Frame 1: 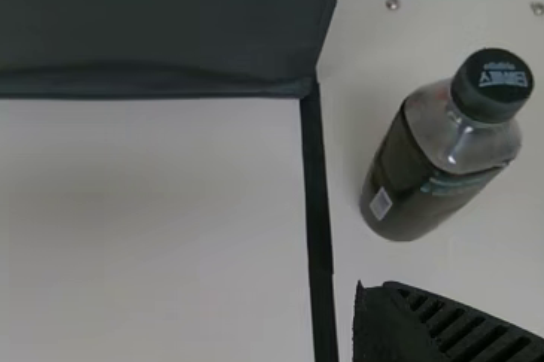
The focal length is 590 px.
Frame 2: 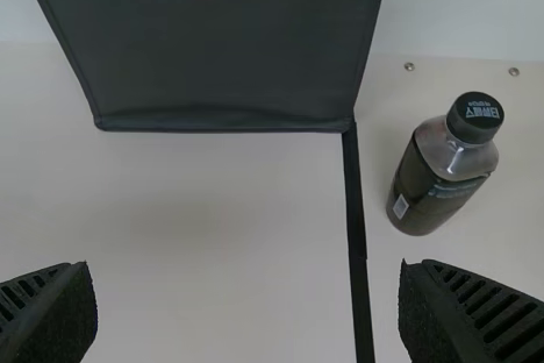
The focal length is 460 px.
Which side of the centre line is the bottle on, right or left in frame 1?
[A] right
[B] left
A
